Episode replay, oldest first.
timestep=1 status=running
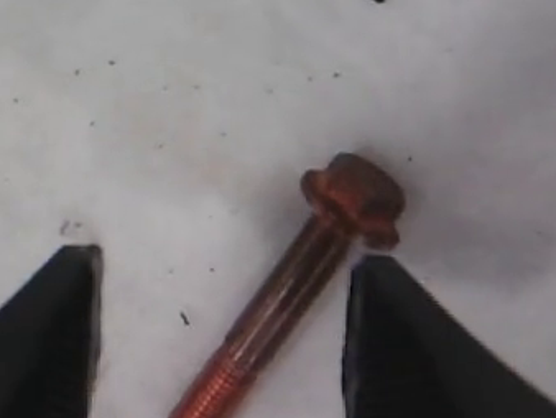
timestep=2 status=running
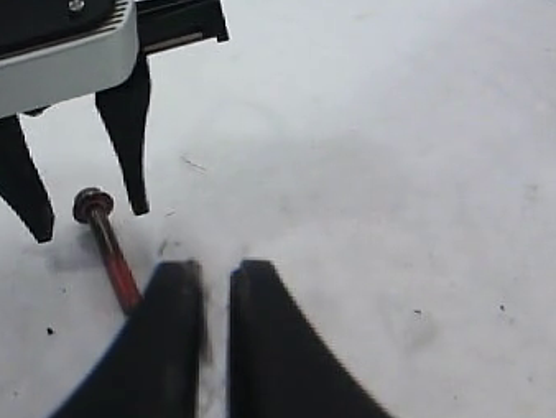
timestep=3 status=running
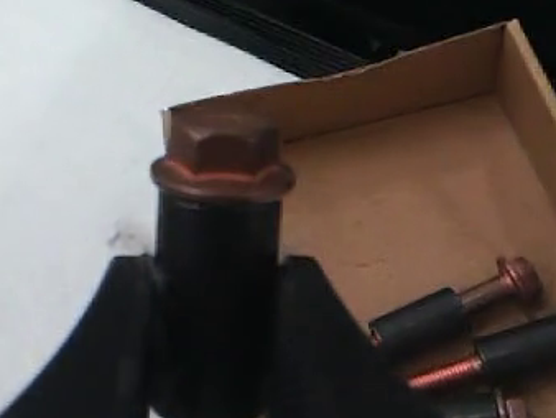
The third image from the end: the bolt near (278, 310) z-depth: 162 mm.
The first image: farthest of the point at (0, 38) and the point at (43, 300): The point at (0, 38).
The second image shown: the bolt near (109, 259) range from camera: 375 mm.
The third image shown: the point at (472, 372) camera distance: 319 mm.
